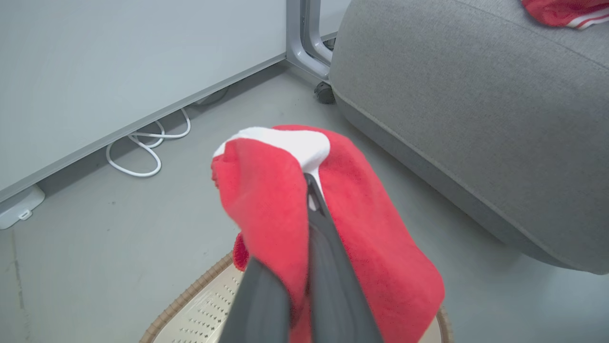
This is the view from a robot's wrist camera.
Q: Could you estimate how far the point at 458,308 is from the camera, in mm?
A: 371 millimetres
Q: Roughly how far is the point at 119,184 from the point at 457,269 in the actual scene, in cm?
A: 68.2 centimetres
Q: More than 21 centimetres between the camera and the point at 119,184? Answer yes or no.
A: Yes
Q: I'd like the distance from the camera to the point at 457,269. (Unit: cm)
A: 40.8 centimetres
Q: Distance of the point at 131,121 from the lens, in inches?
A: 18.5 inches
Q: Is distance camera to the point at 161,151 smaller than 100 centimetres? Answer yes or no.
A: Yes
